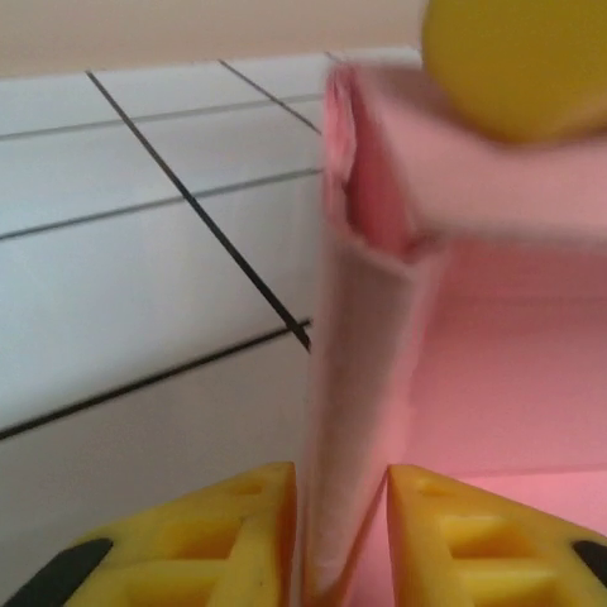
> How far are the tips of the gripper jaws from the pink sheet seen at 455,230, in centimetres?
~6.5 cm
